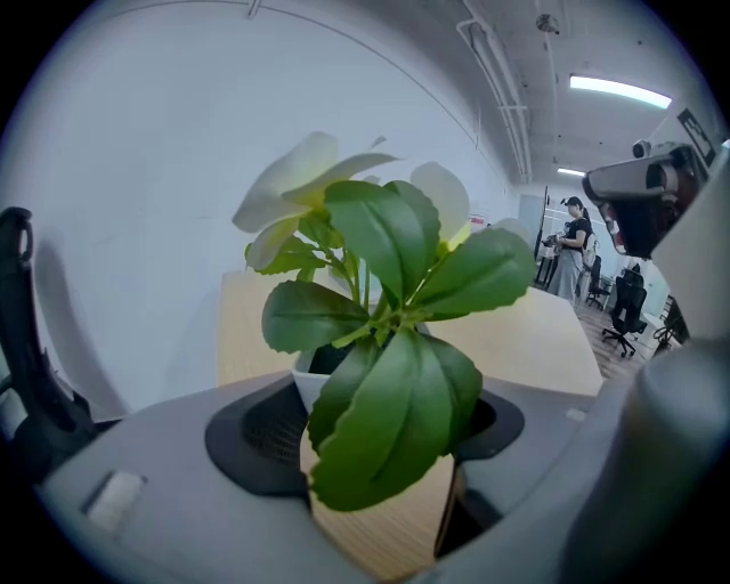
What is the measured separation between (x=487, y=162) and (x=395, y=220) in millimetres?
3230

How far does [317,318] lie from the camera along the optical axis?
8.7 centimetres

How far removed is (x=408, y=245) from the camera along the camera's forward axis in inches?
3.00

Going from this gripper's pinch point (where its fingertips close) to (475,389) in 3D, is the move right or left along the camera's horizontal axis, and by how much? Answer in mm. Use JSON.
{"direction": "right", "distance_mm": 42}

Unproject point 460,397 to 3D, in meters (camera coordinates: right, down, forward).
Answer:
(0.042, 0.048, 0.065)

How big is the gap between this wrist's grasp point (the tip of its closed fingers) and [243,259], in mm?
733

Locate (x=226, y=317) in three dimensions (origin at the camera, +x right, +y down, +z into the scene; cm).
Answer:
(-29.1, 5.7, 29.6)

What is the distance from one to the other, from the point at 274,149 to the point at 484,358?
0.93m

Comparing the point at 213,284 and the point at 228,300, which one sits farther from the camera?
the point at 213,284

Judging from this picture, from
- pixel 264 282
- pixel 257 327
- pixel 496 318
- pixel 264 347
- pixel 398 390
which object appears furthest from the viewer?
pixel 264 282

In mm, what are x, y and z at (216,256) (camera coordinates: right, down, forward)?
(-582, -132, 532)

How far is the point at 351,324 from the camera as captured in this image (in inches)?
3.50

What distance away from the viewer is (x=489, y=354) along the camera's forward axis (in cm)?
24.1

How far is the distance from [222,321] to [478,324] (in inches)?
20.72

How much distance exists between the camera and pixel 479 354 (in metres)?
0.24

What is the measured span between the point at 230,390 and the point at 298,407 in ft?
0.13

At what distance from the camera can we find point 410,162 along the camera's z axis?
1.02 meters

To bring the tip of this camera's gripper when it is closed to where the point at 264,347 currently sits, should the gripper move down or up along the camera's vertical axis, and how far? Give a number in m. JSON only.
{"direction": "down", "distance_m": 0.034}

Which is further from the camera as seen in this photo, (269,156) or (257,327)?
(269,156)

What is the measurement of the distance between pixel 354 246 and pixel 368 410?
70 mm

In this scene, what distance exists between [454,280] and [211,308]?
0.85m

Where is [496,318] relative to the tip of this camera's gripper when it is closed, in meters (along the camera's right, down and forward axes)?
(0.298, 0.014, 0.239)

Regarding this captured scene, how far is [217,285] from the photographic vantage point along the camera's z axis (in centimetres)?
56.5

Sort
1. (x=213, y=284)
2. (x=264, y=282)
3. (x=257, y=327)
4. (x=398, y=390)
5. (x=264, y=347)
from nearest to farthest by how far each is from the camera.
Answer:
(x=398, y=390), (x=264, y=347), (x=257, y=327), (x=264, y=282), (x=213, y=284)

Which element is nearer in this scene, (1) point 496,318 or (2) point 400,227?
(2) point 400,227

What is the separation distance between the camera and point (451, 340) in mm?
277

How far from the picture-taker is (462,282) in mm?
75
